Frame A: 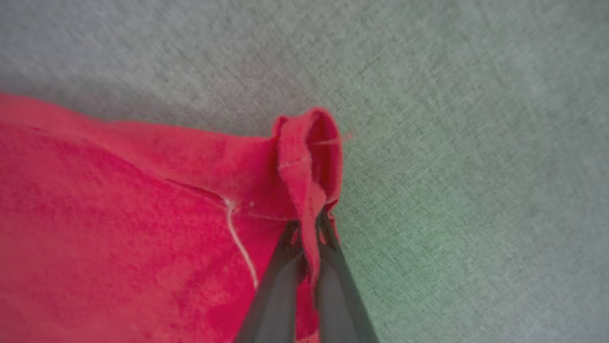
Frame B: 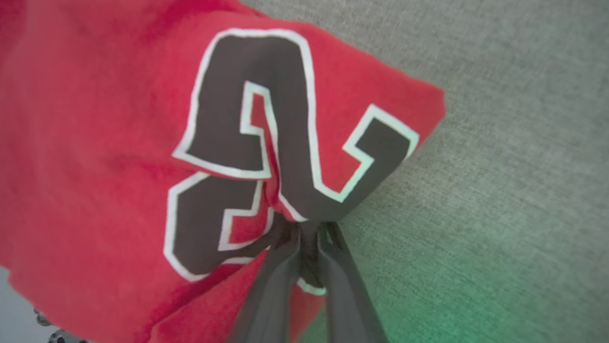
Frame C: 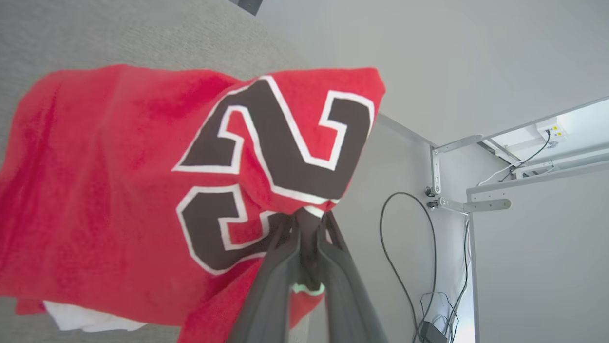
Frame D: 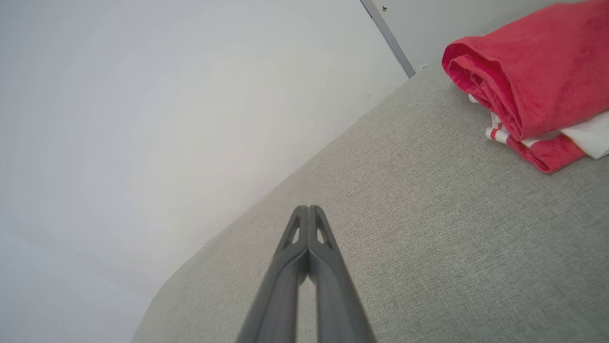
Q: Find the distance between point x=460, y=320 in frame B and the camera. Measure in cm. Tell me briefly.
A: I'd say 7.4 cm.
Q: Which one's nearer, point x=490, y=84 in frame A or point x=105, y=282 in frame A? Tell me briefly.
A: Point x=490, y=84 in frame A is closest.
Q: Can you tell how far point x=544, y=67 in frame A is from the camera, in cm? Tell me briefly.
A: 8.1 cm from the camera.
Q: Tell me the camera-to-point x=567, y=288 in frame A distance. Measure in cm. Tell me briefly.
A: Roughly 9.8 cm from the viewpoint.
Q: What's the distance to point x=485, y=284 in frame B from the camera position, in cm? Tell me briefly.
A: It's about 7.3 cm away.
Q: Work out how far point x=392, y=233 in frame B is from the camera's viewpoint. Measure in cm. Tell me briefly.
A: Approximately 8.3 cm.
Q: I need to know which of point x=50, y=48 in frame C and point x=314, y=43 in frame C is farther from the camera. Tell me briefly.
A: Point x=314, y=43 in frame C is deeper.
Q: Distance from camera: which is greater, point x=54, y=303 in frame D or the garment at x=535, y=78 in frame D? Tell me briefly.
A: Farther: point x=54, y=303 in frame D
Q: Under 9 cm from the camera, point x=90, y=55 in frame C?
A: no
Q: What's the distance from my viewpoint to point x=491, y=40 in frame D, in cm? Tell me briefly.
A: Somewhere near 22.5 cm.
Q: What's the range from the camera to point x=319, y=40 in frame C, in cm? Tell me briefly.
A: Around 60.4 cm.
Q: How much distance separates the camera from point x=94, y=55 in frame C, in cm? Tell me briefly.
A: About 20.6 cm.
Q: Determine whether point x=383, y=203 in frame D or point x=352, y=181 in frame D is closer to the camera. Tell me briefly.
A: Point x=383, y=203 in frame D, by the look of it.
